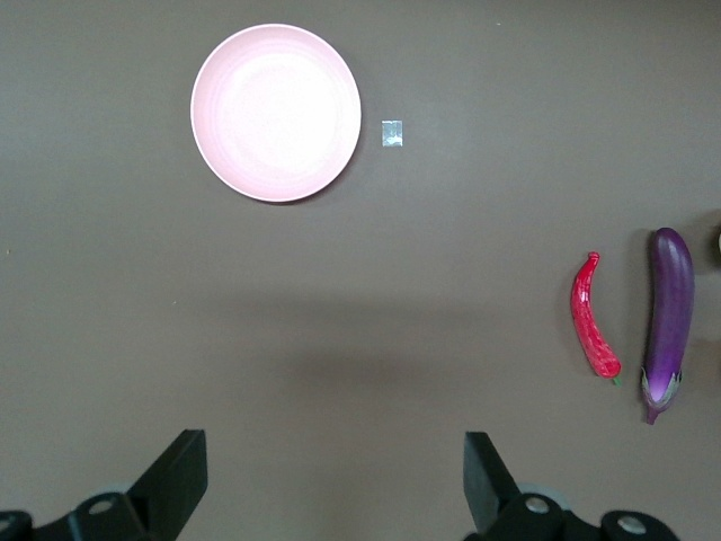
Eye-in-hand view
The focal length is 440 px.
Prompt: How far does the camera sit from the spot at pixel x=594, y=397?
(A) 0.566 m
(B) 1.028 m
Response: A

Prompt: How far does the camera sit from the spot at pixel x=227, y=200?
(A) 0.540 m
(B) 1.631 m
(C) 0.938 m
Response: A

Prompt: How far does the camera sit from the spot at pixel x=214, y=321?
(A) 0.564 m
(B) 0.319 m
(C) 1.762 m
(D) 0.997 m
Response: A

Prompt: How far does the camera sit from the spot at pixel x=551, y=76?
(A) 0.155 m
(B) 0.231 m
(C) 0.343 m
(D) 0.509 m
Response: D

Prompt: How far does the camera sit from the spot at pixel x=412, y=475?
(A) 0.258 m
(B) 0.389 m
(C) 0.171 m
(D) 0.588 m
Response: D

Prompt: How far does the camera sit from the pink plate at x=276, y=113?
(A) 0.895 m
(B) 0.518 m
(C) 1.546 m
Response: B

